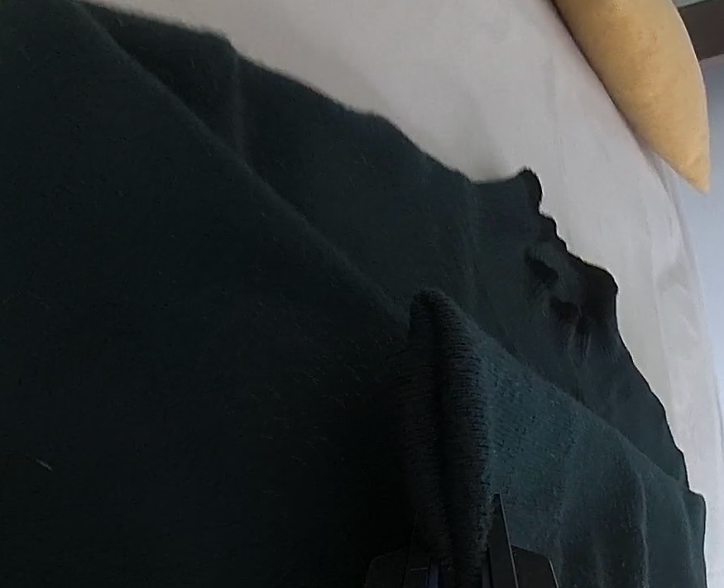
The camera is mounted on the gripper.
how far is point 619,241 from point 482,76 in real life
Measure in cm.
Roughly 22.2 cm.
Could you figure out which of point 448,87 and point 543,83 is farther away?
Point 543,83.
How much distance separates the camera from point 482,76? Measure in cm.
Roughly 31.0 cm.
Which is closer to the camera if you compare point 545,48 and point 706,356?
Point 545,48.
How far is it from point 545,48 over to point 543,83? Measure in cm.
Roughly 8.7 cm.
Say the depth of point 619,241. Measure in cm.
Roughly 43.1 cm.
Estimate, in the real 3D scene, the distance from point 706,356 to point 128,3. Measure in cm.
Roughly 77.4 cm.
